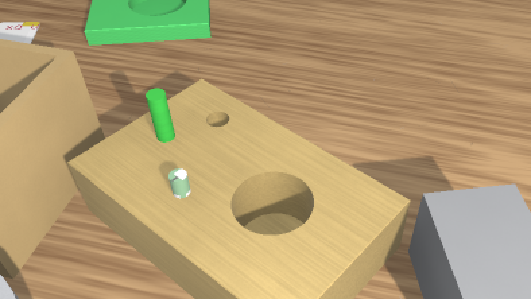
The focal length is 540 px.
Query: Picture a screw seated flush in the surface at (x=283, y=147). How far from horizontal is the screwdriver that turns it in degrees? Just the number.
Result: 90
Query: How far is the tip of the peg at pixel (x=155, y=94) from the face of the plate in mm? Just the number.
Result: 26
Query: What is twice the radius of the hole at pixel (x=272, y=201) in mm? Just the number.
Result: 36
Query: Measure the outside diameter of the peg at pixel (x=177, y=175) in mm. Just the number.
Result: 8
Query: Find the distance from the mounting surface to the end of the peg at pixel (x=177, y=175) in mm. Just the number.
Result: 11
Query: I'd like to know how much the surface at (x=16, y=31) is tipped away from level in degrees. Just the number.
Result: 0
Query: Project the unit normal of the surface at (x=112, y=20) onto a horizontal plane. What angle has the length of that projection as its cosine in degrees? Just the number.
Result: 90
